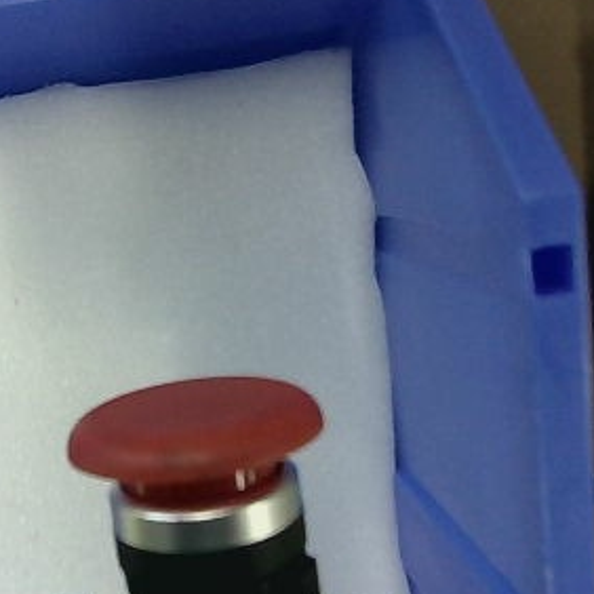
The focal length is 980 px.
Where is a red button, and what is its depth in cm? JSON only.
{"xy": [194, 443], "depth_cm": 13.3}
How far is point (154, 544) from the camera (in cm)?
13.6
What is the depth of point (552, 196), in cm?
18.7
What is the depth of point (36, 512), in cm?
31.0
